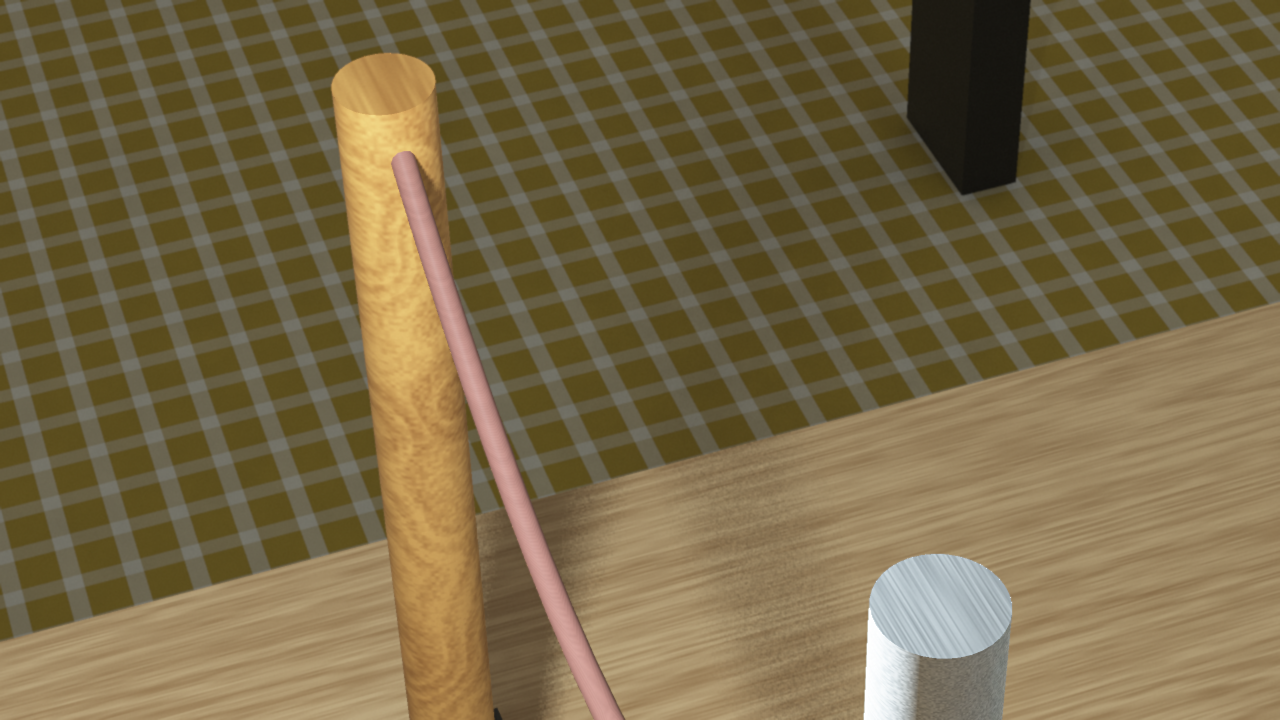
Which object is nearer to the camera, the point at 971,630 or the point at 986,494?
the point at 971,630

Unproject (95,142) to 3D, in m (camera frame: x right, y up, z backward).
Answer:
(-0.439, 0.175, -2.256)

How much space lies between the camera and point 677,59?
2.319 m

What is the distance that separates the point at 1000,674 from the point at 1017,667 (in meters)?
0.512

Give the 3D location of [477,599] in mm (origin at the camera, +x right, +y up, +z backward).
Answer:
(-41, -60, -698)

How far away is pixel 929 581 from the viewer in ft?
1.134

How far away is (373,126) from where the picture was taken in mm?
590

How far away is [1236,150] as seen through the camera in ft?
7.250

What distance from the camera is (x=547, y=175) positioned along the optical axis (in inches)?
86.96

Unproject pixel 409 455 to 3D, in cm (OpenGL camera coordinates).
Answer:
(-5.4, -2.2, -65.5)

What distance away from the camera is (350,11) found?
93.79 inches

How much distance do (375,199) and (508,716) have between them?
0.901ft

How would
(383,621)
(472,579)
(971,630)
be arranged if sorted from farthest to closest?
(383,621)
(472,579)
(971,630)

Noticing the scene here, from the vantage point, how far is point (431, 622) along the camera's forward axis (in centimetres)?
69.4

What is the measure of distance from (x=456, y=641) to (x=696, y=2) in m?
1.723

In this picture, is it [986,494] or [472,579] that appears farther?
[986,494]

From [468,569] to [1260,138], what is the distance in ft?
5.378

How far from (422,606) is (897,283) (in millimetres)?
1437

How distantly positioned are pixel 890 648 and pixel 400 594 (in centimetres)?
36.6

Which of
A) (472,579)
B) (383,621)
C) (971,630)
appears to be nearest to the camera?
(971,630)

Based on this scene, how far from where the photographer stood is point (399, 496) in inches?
26.23

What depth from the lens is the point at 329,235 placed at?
2.161 m

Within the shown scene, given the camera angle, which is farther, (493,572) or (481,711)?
(493,572)
